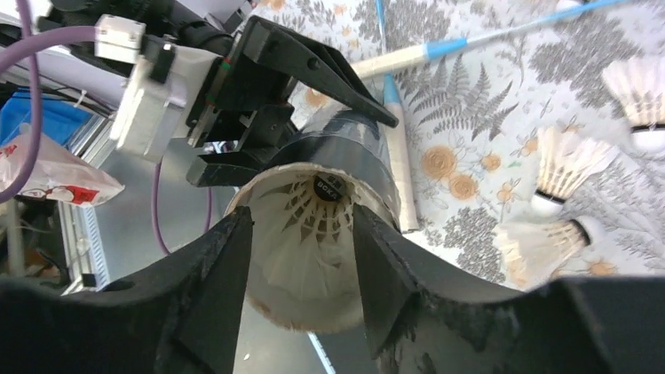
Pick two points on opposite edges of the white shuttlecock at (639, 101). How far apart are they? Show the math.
True span ≈ 8.0 cm
Edges: (639, 58), (639, 149)
Span in pixels = 149 - 58 = 91 px
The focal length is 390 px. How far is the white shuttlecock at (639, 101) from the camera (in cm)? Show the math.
Depth = focal length * true span / span in pixels = 390 * 8.0 / 91 = 34.3 cm
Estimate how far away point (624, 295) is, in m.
0.03
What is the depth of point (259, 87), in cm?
26.0
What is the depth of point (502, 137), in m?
0.42
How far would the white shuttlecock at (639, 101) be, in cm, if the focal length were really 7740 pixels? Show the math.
Depth = focal length * true span / span in pixels = 7740 * 8.0 / 91 = 680.4 cm
